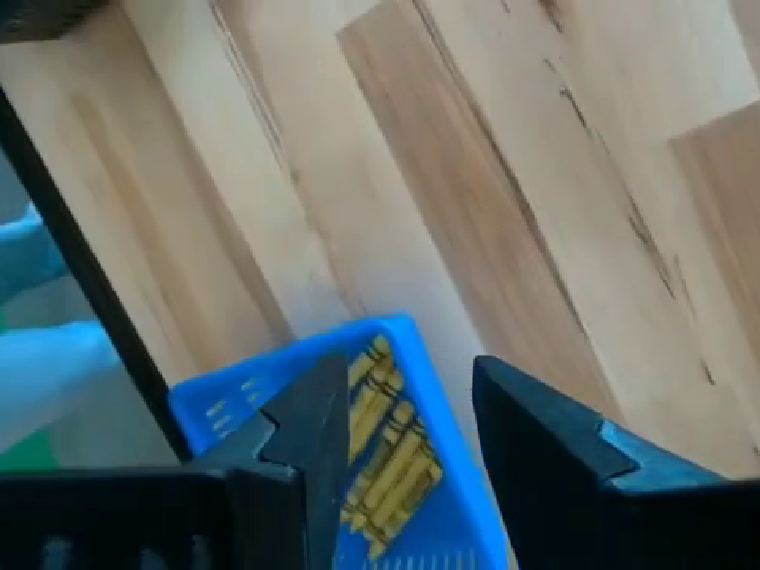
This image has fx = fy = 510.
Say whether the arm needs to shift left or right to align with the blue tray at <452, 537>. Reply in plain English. Measured against the claw, the blue tray at <452, 537> lies right.
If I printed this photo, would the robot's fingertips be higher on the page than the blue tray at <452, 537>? Yes.
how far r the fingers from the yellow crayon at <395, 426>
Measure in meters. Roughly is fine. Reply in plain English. Measured from the fingertips, the yellow crayon at <395, 426> is 0.15 m away.
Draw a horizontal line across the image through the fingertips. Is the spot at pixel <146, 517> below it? Yes.
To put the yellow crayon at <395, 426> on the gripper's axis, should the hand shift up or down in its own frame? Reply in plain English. For pointing at the yellow crayon at <395, 426>, the required vertical shift in gripper coordinates is down.
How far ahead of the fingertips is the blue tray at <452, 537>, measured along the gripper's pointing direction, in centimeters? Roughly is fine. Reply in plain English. In the pointing direction, the distance still to close between the jaws and the blue tray at <452, 537> is 11 cm.
